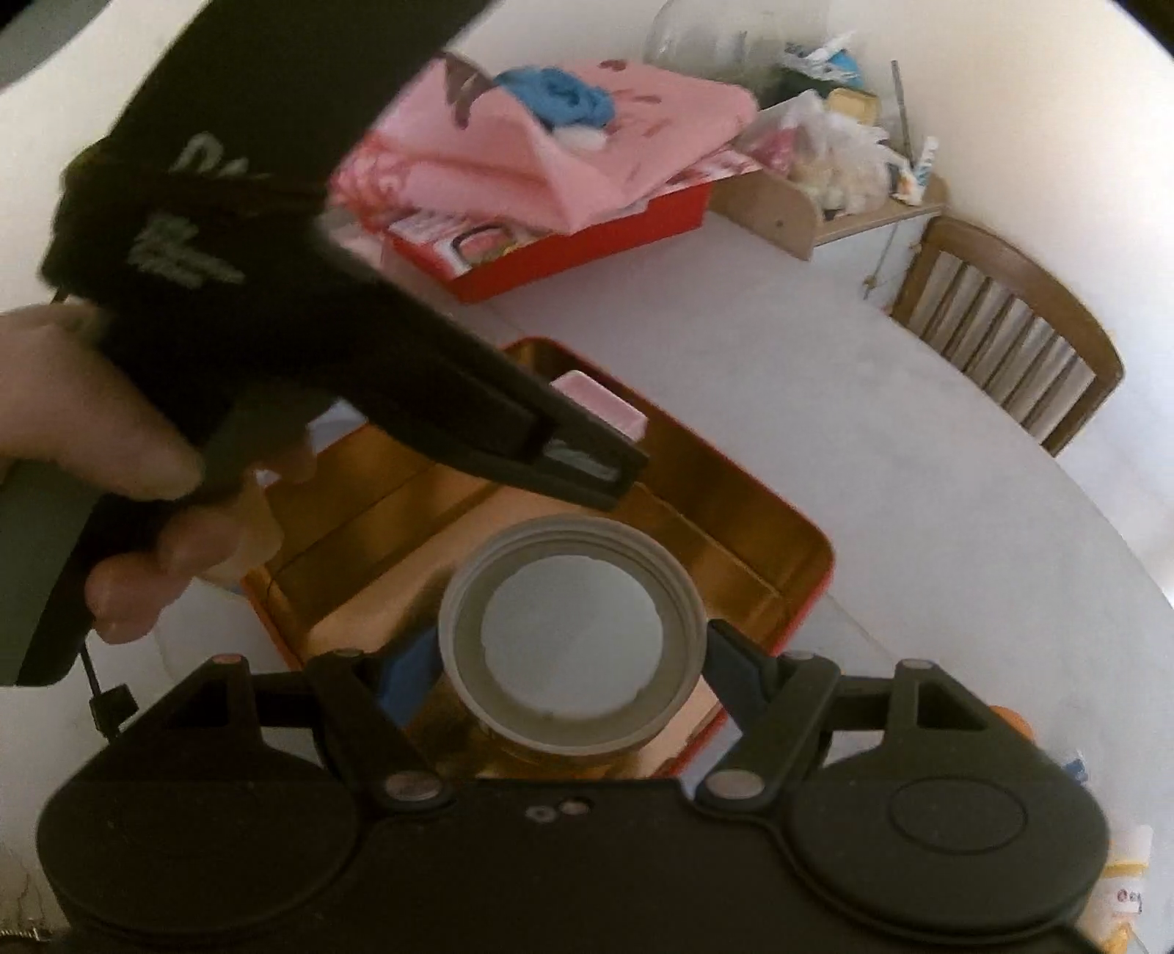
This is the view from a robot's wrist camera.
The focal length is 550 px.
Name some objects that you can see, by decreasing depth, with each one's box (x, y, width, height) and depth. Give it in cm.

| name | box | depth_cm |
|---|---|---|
| wooden cabinet | [711, 172, 236, 138] | 63.1 |
| clear plastic bag | [737, 91, 163, 123] | 49.0 |
| red box | [382, 182, 330, 122] | 45.8 |
| blue cloth | [495, 67, 121, 62] | 28.8 |
| gold rectangular tray | [245, 340, 589, 438] | 25.0 |
| pink cloth | [335, 60, 422, 173] | 24.2 |

